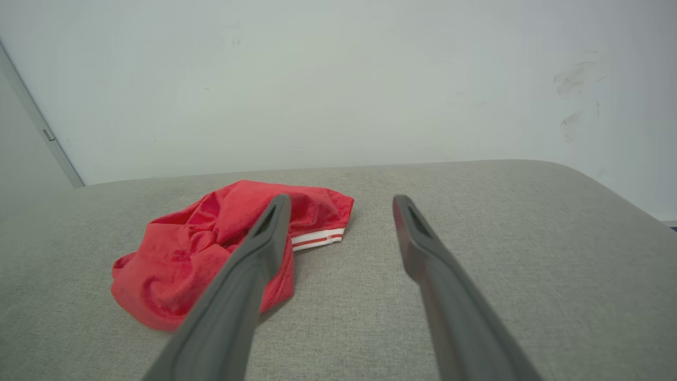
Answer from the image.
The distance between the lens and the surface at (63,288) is 27.4 cm.
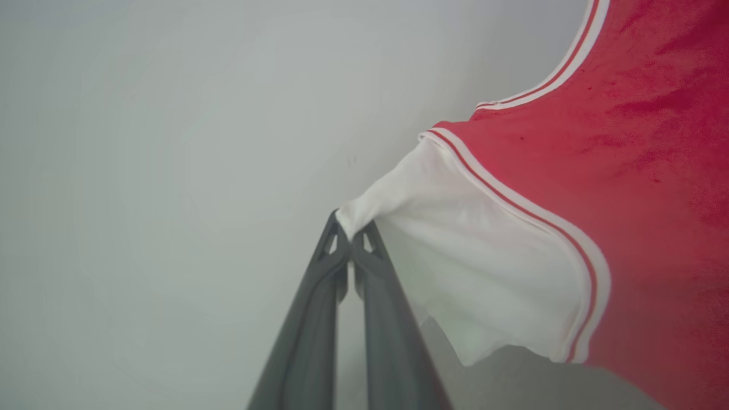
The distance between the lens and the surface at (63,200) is 30.9 cm.
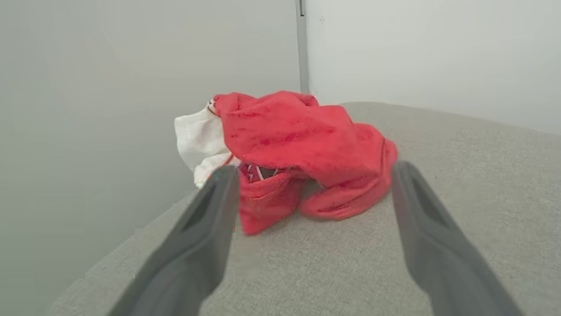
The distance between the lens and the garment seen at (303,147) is 30.5 cm.
